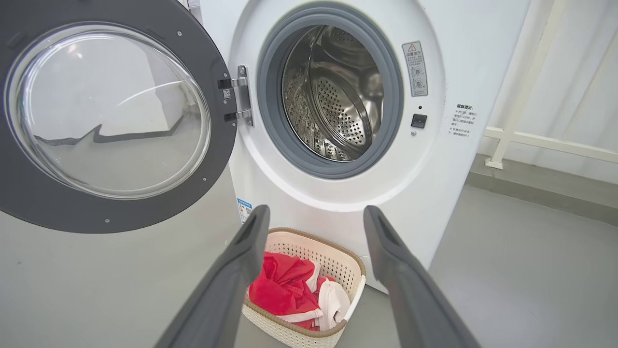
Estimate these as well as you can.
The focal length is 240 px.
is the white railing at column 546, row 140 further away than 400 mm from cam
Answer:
yes
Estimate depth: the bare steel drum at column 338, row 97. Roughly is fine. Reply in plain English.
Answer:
It's about 791 mm away.
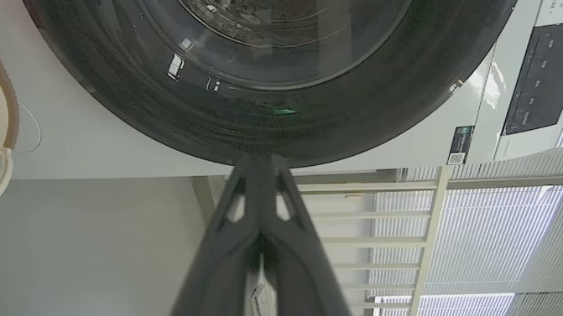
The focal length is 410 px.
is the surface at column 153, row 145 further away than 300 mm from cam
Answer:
yes
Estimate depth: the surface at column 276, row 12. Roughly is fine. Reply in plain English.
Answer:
It's about 450 mm away.
